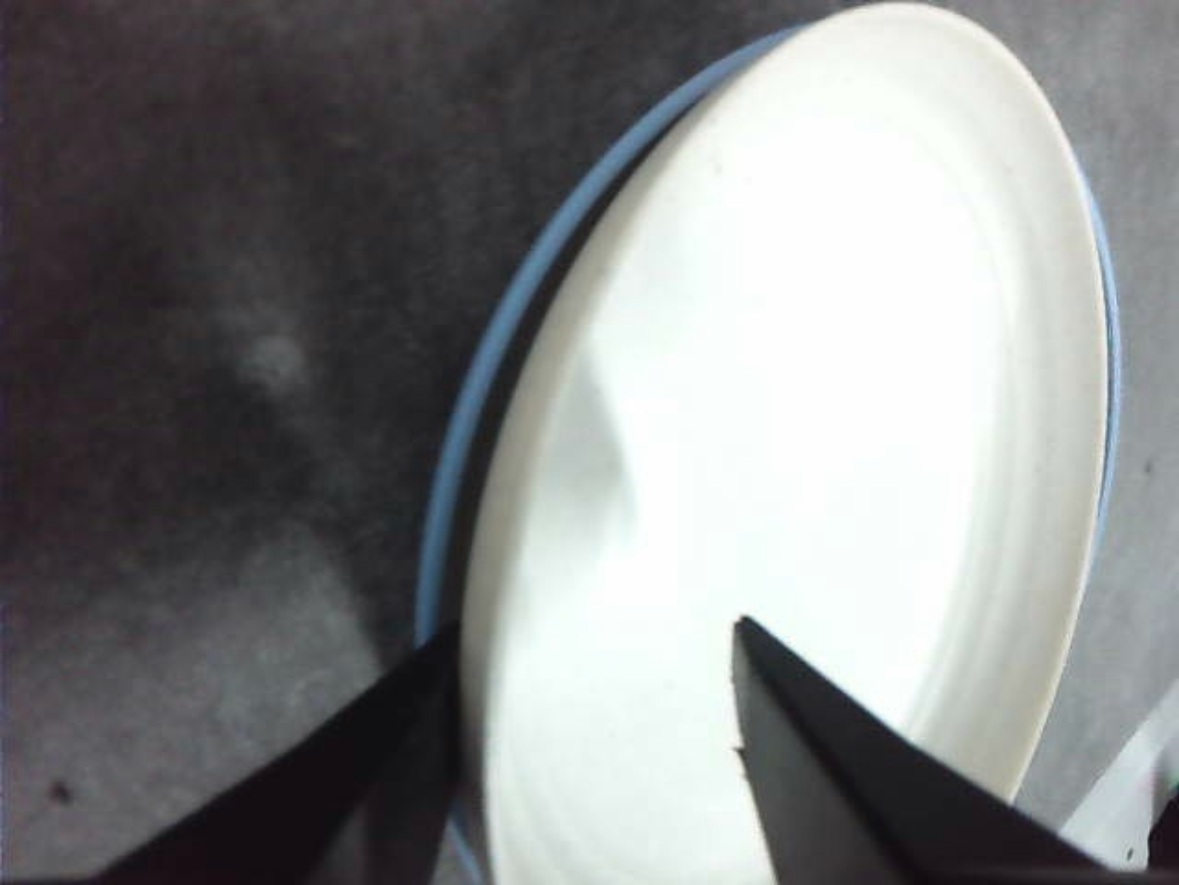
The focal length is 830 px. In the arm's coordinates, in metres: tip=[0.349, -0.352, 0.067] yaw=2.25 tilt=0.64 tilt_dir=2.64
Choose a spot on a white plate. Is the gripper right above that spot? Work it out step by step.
White plate: at (807, 406)
Where the gripper would land: (540, 607)
Gap right in the picture ≈ 0.071 m
Gap up in the picture ≈ 0.029 m
Picture right, in the arm's axes = (cos(yaw), sin(yaw)) = (cos(2.25), sin(2.25)) = (-0.628, 0.778)
Picture up, in the arm's axes = (-sin(yaw), cos(yaw)) = (-0.778, -0.628)
Move = gap right · picture right + gap up · picture up = 0.071 · (-0.628, 0.778) + 0.029 · (-0.778, -0.628) = (-0.067, 0.037) m
Goal = tip + move = (0.349, -0.352) + (-0.067, 0.037) = (0.282, -0.315) m
Length of the move = √((-0.067)² + 0.037²) = 0.077 m
Lined up (within 0.02 m)? 0.077 ≥ 0.02, so no
